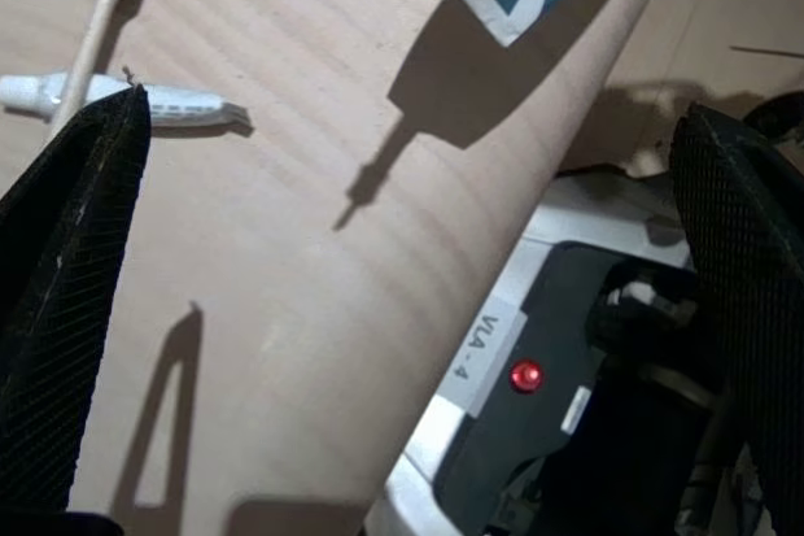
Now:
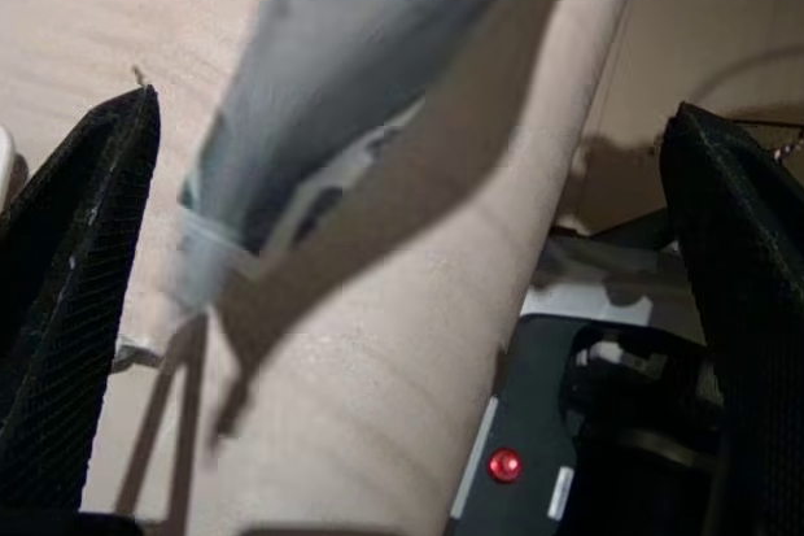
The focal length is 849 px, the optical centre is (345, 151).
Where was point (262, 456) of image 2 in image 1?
[329, 219]
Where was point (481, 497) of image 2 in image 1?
[499, 402]
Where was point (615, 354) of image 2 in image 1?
[647, 296]
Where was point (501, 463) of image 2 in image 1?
[523, 373]
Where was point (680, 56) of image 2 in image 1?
[755, 25]
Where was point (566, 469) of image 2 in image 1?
[584, 389]
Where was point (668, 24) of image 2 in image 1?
out of view
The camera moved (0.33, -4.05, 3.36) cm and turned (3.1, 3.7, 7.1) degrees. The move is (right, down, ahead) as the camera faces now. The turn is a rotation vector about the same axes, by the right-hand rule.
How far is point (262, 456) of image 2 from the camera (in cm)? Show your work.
Match in image 1: (329, 219)
Lens distortion: small
Corrected for the turn = (329, 219) rotated by (-3.1, -3.7, -7.1) degrees = (285, 271)
Parallax in y = 271 - 456 = -185 px
Pixels from centre = 271 - 151 = 120 px
Depth = (focal length * move down - pixels from centre * move ahead) / parallax = (849 * (-4.05) - 120 * 3.36) / (-185) = (-3438.45 - 403.2) / (-185) = -3841.65 / (-185) = 20.8 cm
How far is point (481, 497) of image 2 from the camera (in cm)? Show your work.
Match in image 1: (499, 402)
Lens distortion: small
Corrected for the turn = (499, 402) rotated by (-3.1, -3.7, -7.1) degrees = (478, 432)
Parallax in y = 432 - 497 = -65 px
Pixels from centre = 432 - 151 = 281 px
Depth = (focal length * move down - pixels from centre * move ahead) / parallax = (849 * (-4.05) - 281 * 3.36) / (-65) = (-3438.45 - 944.16) / (-65) = -4382.61 / (-65) = 67.4 cm
